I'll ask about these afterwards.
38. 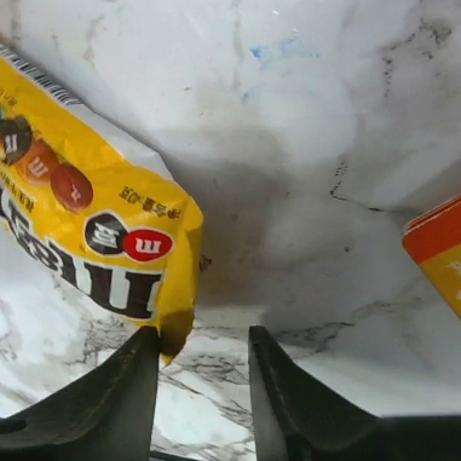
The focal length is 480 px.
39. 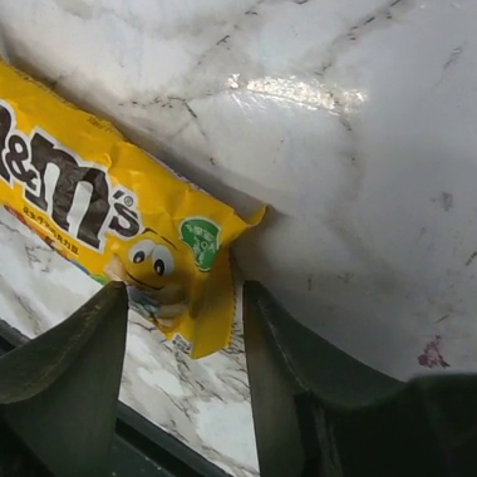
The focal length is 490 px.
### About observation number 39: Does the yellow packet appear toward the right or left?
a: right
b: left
b: left

